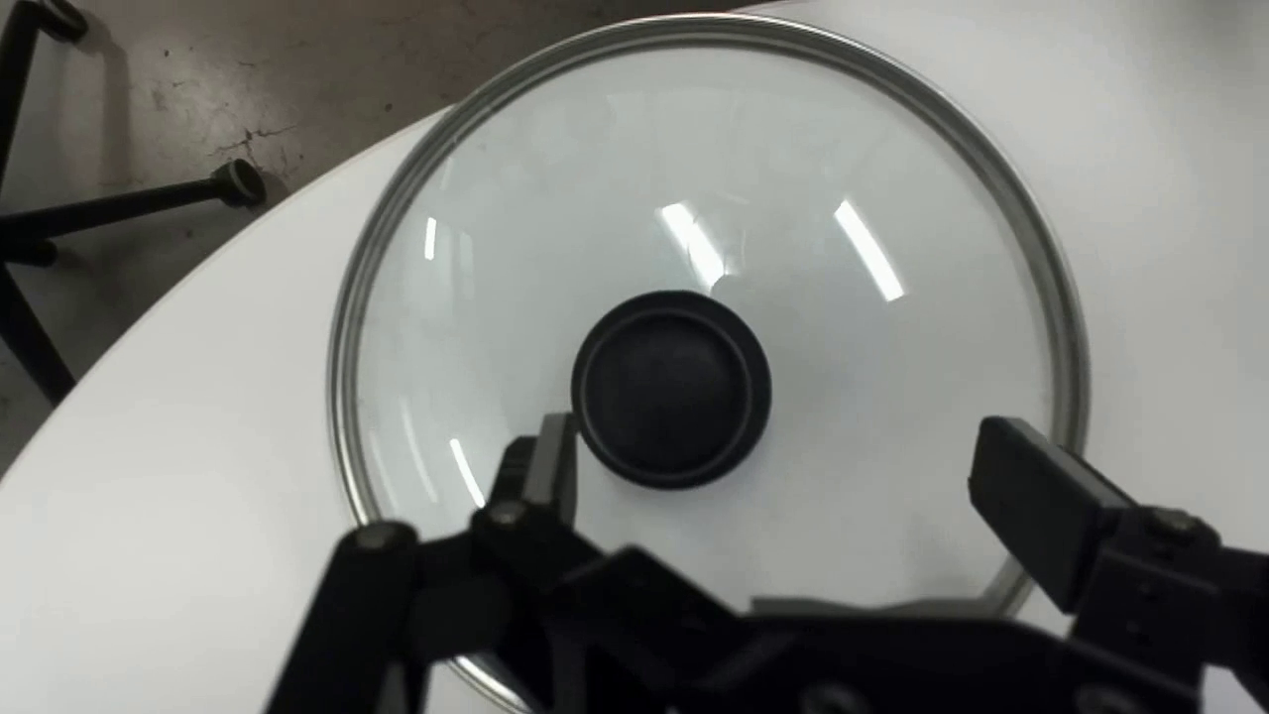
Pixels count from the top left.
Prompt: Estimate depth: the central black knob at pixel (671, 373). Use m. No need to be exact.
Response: 0.21

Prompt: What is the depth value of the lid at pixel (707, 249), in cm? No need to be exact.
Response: 25

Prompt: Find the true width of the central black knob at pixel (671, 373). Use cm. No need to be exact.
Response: 6

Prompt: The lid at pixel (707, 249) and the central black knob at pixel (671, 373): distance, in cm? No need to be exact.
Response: 6

